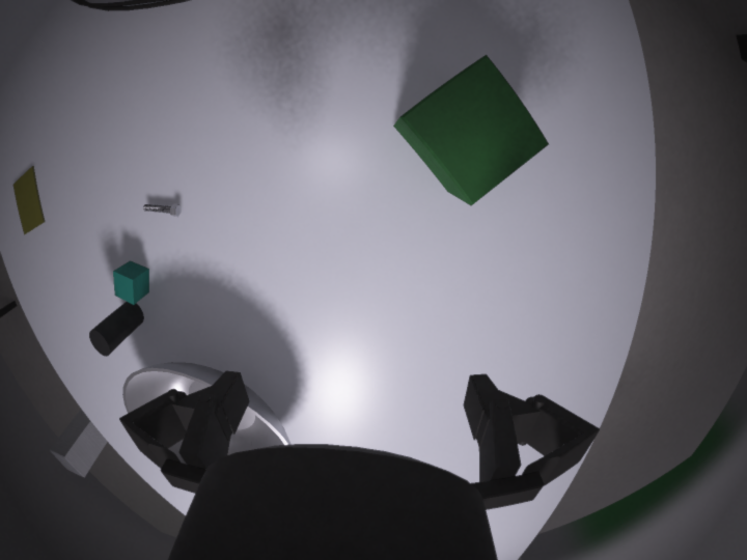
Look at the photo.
### Is it a move to the right to line the TCP up with the cylinder?
No.

### For the tile at (x=36, y=204), what's the left/right correction for the gripper?
32.2 cm to the left.

### Approach-axis distance from fingertips to the cube at (x=472, y=132), please.
~4.1 cm.

### Which way and how far, horizontally and vertically, to line the fingers up with the bolt?
13.4 cm to the left, then 6.5 cm up.

